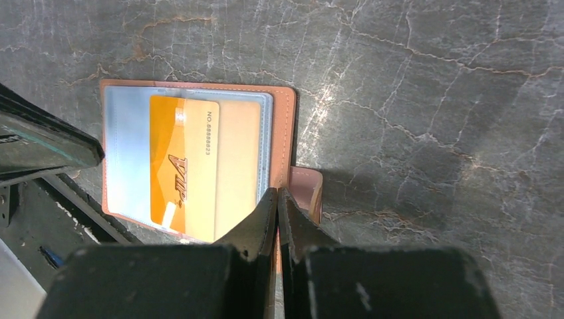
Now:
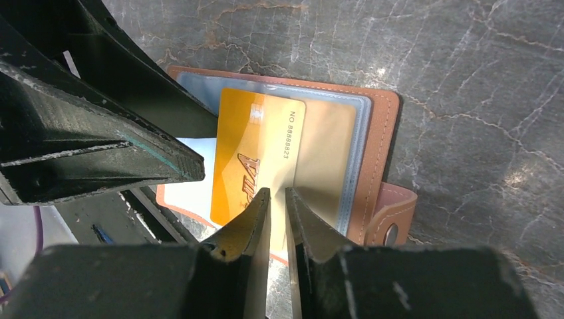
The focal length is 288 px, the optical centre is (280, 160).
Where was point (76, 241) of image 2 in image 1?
[24, 267]
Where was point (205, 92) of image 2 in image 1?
[134, 100]
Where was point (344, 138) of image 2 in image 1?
[255, 131]
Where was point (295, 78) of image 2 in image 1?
[213, 82]
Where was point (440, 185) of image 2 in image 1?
[336, 163]
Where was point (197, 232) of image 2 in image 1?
[144, 236]
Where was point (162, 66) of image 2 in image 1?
[95, 80]
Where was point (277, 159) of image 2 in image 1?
[200, 156]
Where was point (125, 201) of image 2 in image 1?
[72, 217]
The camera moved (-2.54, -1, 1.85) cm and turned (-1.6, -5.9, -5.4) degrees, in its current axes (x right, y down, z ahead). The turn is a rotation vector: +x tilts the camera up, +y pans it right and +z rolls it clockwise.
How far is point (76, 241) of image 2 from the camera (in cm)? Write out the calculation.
Same point in image 1: (24, 267)
Lens distortion: small
Without the rotation = (24, 267) rotated by (1.6, 5.9, 5.4) degrees = (67, 229)
Disparity in y = 229 - 241 = -12 px
Pixels from centre = 229 - 160 = 69 px
Depth = (focal length · move down - pixels from centre · move ahead) / disparity = (288 · (-1) - 69 · 1.85) / (-12) = (-288 - 127.65) / (-12) = -415.65 / (-12) = 34.6 cm
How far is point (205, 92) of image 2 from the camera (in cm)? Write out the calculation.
Same point in image 1: (134, 100)
Lens distortion: small
Without the rotation = (134, 100) rotated by (1.6, 5.9, 5.4) degrees = (175, 83)
Disparity in x = 175 - 205 = -30 px
Pixels from centre = 175 - 280 = -105 px
Depth = (focal length · move right - pixels from centre · move ahead) / disparity = (288 · (-2.54) - (-105) · 1.85) / (-30) = (-731.52 - (-194.25)) / (-30) = -537.27 / (-30) = 17.9 cm
